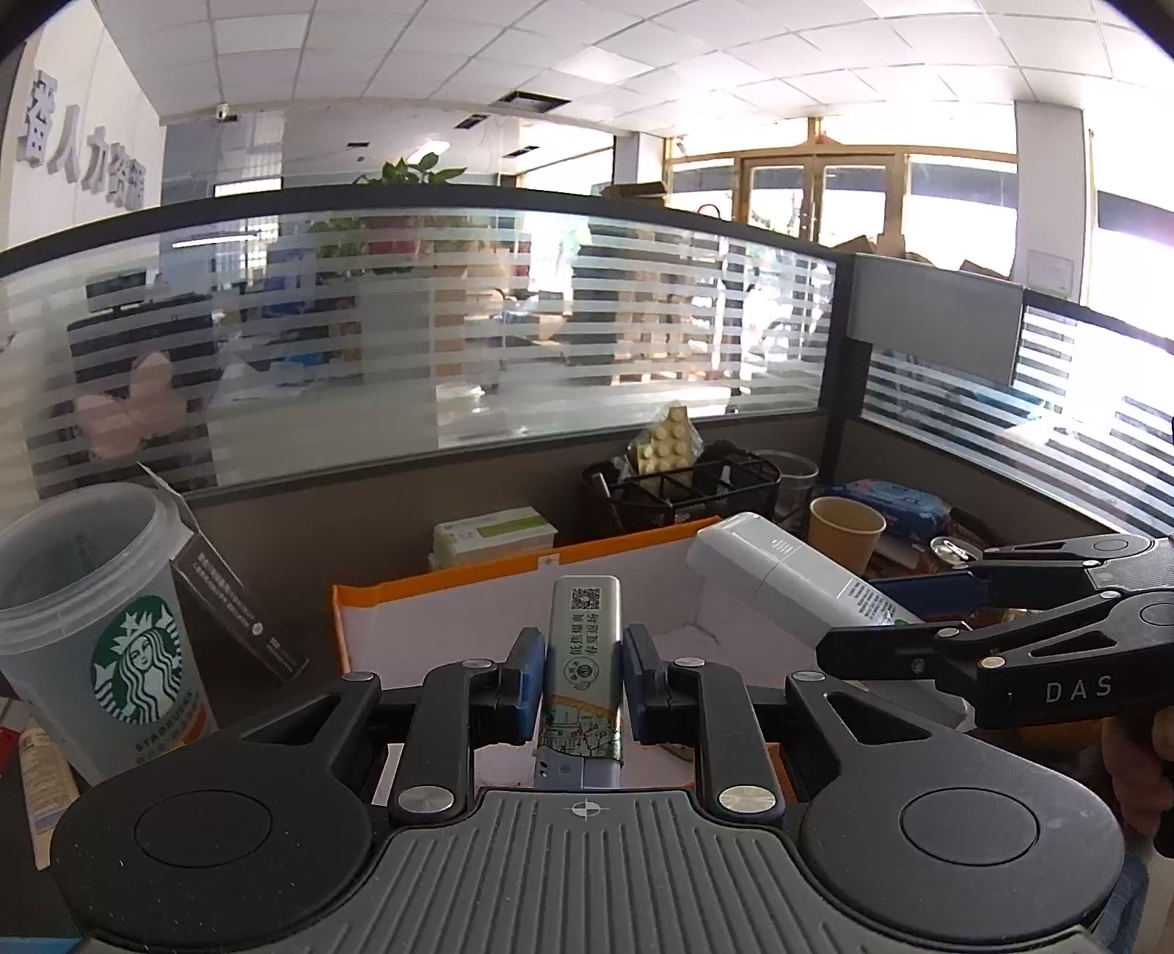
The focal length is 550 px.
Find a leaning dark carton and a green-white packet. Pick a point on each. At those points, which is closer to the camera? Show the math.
Leaning dark carton: at (228, 595), depth ≈ 29.7 cm
Green-white packet: at (492, 533), depth ≈ 45.7 cm
Compare the depths: 29.7 < 45.7
Closer to the camera: leaning dark carton
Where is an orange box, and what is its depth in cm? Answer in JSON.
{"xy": [456, 588], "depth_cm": 33.8}
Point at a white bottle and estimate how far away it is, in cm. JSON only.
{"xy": [786, 569], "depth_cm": 19.2}
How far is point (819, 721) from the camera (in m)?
0.07
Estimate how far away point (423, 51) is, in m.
2.61
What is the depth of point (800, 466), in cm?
63.4
